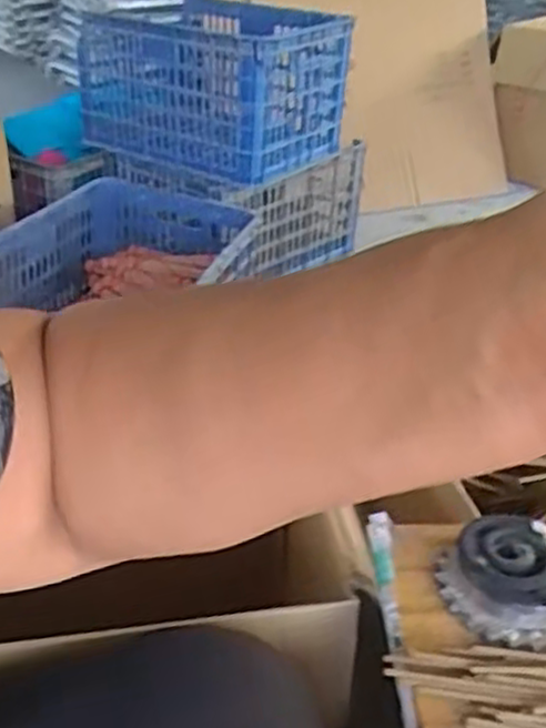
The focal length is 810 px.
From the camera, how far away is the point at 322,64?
1471 mm

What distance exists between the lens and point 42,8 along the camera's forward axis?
2246 mm

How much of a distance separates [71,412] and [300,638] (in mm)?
318

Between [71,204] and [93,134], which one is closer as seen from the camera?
[71,204]

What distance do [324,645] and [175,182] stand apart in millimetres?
1141

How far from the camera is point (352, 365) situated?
20.3 centimetres

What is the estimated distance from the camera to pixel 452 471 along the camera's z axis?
20.9 centimetres

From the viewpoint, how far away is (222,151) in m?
1.423

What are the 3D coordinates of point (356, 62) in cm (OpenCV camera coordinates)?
(21.6, -78.1, 210.0)

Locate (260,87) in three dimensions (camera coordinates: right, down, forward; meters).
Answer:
(-0.023, -0.475, 1.382)

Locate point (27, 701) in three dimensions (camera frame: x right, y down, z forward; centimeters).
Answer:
(-12.9, 17.7, 42.1)

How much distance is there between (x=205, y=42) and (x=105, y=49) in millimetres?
329

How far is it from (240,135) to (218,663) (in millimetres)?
1115

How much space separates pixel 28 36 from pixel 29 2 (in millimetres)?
96

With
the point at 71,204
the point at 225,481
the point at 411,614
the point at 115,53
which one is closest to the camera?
the point at 225,481

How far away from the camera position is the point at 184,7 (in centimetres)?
180.4

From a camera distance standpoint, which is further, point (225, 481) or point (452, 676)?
point (452, 676)

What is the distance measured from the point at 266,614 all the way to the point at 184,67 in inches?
44.05

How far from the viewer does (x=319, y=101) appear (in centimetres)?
151.6

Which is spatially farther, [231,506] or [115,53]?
[115,53]

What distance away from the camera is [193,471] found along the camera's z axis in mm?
239

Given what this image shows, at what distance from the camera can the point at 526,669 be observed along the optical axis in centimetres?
44.7

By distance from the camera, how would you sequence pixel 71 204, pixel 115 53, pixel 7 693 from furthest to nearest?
1. pixel 115 53
2. pixel 71 204
3. pixel 7 693
